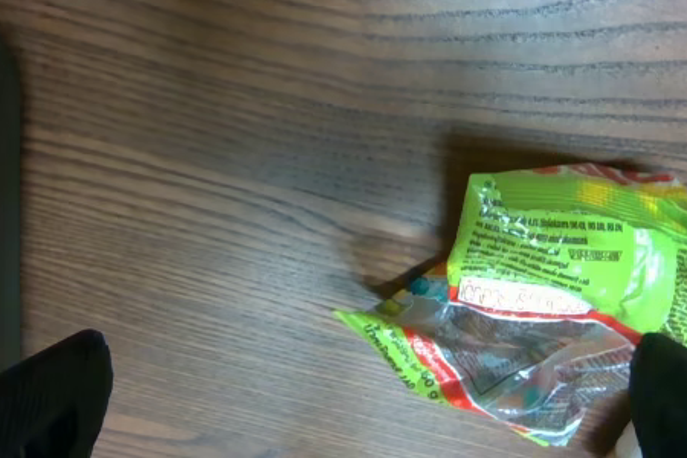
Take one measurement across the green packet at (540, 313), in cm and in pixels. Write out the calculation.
True size ≈ 12.3 cm
Opposite edges: (451, 403), (675, 179)
Apparent size = √((675 − 451)² + (403 − 179)²) = 317 px
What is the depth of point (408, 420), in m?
0.27
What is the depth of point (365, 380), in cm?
25.7
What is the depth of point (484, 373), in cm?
19.7
